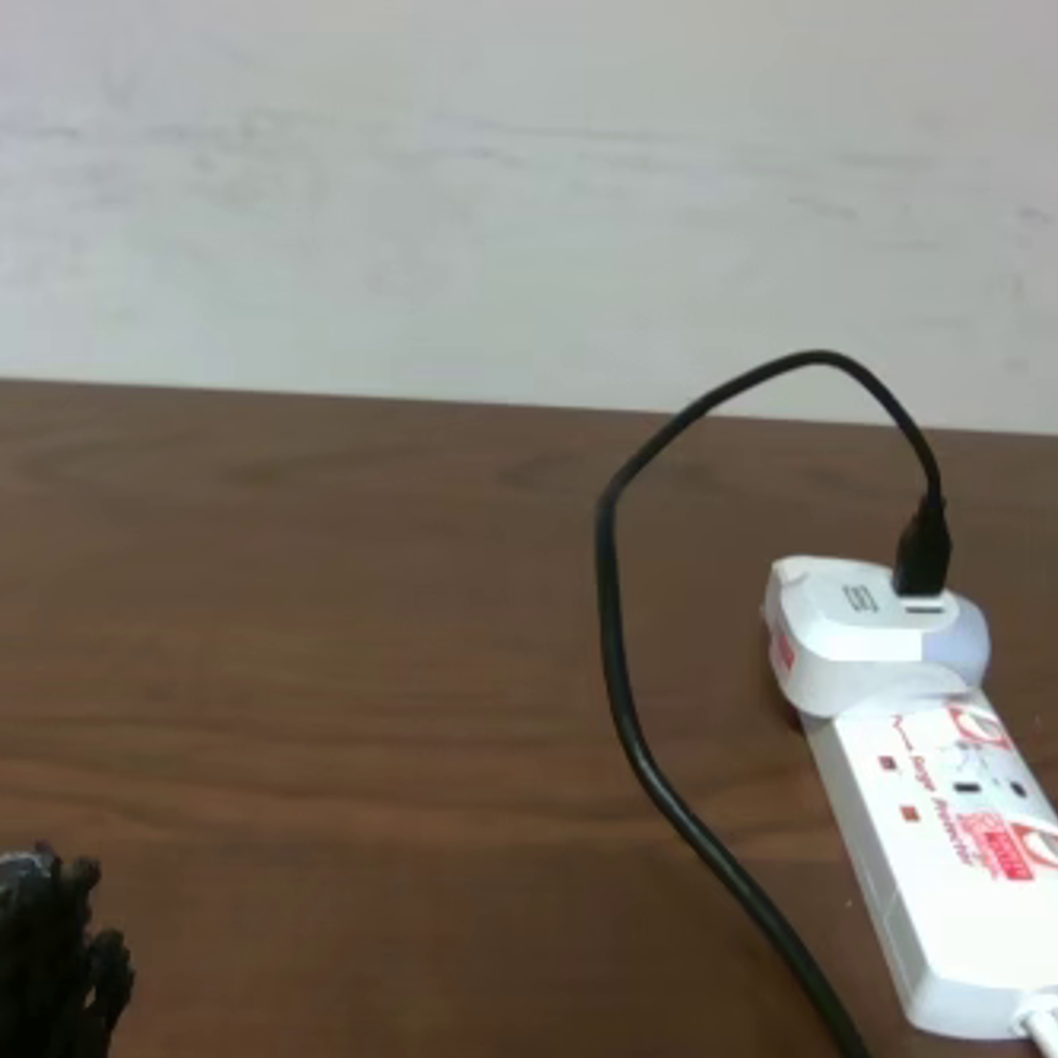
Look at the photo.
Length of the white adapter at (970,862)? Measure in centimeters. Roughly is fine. 15 centimeters.
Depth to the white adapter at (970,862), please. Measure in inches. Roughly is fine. 12 inches.
